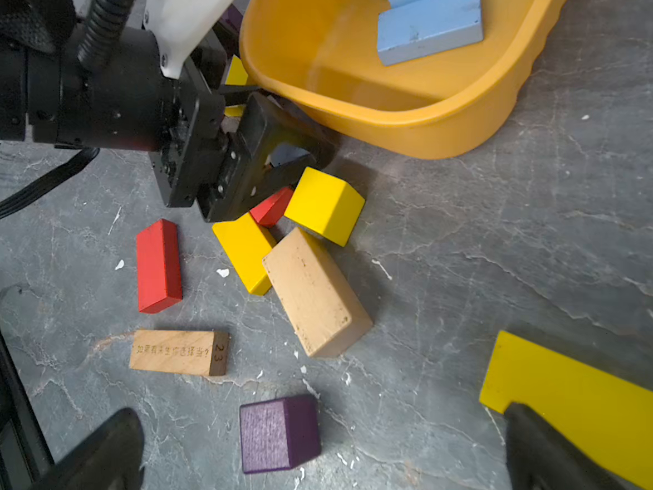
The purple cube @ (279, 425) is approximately 3.9 centimeters in width.
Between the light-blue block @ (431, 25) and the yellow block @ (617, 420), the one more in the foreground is the yellow block.
